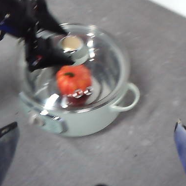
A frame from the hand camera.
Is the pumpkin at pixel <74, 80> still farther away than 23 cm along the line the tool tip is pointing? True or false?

True

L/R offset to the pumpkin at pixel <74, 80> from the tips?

0.050 m to the left

